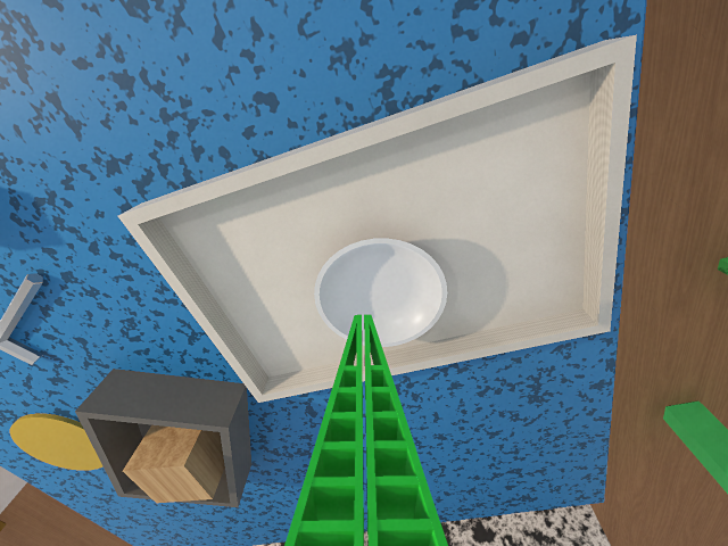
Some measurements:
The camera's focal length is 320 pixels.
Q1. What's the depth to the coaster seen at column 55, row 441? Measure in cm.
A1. Roughly 30.4 cm.

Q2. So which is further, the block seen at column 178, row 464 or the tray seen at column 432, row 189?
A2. The block.

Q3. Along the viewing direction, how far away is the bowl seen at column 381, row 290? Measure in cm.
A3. Roughly 20.3 cm.

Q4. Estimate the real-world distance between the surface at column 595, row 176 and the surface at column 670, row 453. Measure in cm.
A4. Roughly 204.5 cm.

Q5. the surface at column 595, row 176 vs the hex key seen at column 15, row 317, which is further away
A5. The hex key seen at column 15, row 317.

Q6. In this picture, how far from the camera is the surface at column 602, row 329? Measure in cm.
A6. Roughly 19.9 cm.

